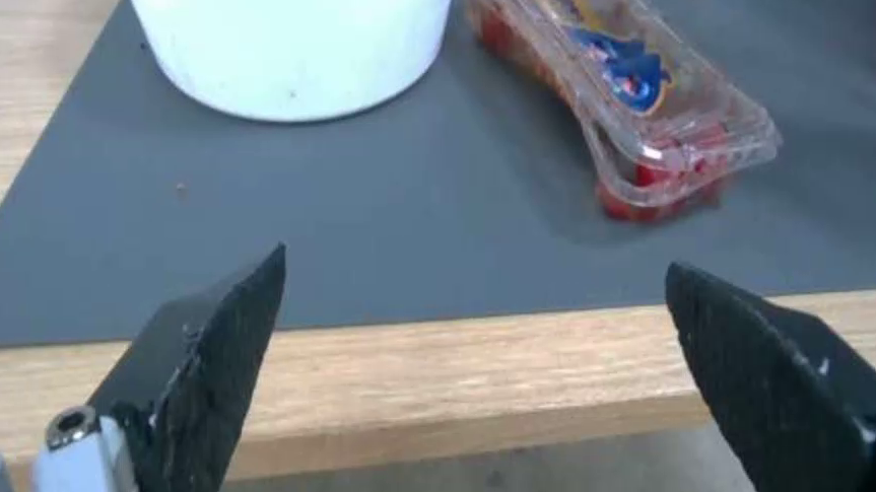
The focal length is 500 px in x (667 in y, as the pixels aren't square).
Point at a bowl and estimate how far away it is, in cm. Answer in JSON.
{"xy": [294, 11], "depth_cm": 22.6}
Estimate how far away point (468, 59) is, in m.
0.318
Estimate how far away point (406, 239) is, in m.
0.227
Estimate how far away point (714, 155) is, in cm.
22.8
